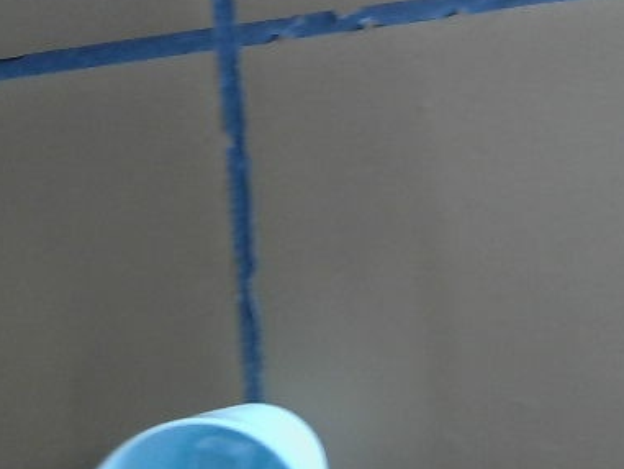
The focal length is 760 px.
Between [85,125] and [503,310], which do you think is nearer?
[503,310]

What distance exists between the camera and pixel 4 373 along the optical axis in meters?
0.329

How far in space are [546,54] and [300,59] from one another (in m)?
0.102

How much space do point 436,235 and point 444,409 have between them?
6.9 centimetres

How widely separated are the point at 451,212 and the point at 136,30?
0.155 metres

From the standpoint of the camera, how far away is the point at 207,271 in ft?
1.047

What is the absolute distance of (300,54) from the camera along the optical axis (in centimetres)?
31.7

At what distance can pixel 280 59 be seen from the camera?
1.043ft

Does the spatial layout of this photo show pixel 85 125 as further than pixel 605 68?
Yes

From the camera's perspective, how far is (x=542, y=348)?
0.301m

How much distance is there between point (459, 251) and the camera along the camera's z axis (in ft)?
1.005

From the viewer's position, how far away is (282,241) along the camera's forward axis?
12.42 inches

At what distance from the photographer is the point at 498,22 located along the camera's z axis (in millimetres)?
307

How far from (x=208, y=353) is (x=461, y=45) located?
0.165 meters

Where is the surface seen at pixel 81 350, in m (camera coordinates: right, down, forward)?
(-0.095, 0.047, 0.325)

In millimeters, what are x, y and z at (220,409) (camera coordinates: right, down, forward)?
(-35, 68, 303)

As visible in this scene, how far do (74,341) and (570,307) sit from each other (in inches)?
8.03

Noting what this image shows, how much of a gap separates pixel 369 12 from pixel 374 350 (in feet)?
0.461

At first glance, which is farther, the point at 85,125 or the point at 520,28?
the point at 85,125

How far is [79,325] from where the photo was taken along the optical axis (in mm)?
325

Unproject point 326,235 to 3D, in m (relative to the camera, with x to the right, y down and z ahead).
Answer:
(0.006, 0.000, 0.313)
